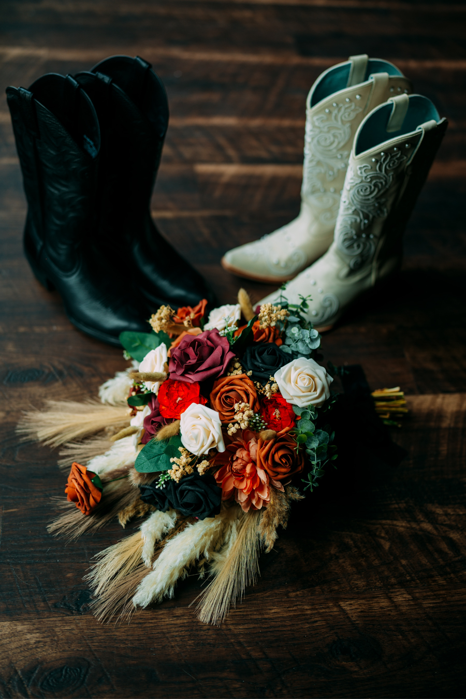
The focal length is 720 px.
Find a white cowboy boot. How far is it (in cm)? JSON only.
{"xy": [371, 207], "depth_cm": 108.4}
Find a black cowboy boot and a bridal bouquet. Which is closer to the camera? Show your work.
Black cowboy boot: at (69, 208), depth ≈ 104.5 cm
Bridal bouquet: at (195, 449), depth ≈ 84.3 cm
Compare the depths: 84.3 < 104.5
Answer: bridal bouquet
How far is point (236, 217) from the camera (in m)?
1.378
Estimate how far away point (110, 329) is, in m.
1.120
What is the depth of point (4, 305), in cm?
119.3
